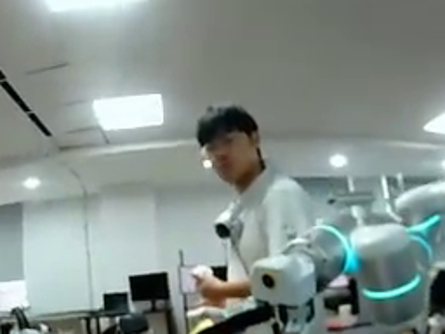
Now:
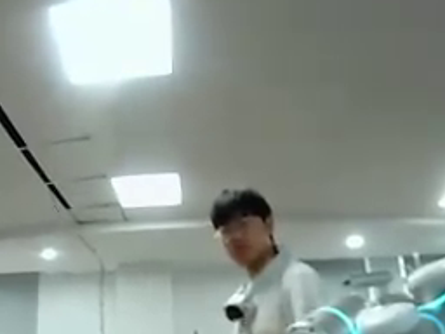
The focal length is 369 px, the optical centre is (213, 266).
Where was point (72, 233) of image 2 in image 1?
[54, 160]
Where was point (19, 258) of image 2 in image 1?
[2, 190]
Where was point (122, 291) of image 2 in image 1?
[106, 213]
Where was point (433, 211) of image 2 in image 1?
[418, 135]
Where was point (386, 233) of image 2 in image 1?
[370, 154]
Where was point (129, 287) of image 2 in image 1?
[112, 209]
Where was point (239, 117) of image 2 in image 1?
[222, 38]
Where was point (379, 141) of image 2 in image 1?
[366, 64]
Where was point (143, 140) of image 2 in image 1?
[124, 63]
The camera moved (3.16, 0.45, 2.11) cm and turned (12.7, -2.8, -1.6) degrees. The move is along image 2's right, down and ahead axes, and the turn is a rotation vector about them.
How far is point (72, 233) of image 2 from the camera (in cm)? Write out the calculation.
In image 1: (54, 160)
Lens distortion: too large to triangulate
Depth ≈ 390.6 cm
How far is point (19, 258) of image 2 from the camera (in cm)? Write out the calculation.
In image 1: (2, 190)
Lens distortion: too large to triangulate
Depth ≈ 476.5 cm
